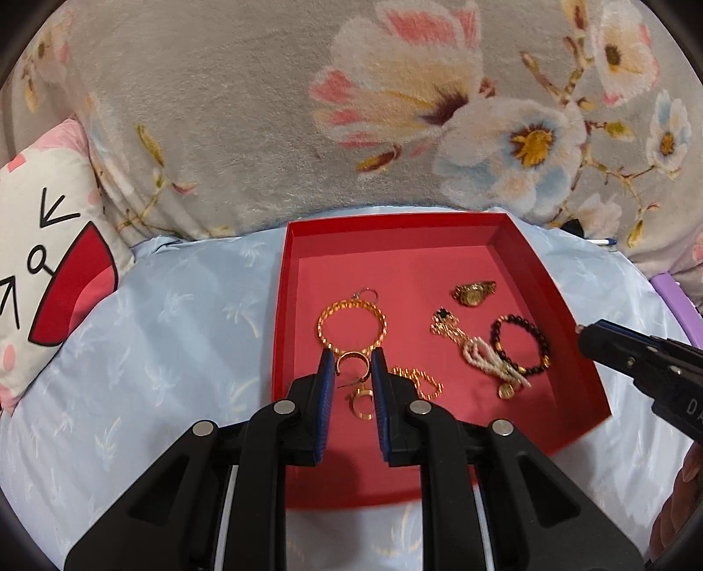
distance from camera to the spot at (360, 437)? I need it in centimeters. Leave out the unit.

17.3

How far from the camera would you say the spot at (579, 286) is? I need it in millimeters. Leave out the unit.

250

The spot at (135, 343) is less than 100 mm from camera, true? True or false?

False.

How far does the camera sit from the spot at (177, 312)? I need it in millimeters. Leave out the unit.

246

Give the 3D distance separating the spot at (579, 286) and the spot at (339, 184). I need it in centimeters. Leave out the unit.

33.4

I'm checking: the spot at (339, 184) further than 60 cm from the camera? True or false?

False.

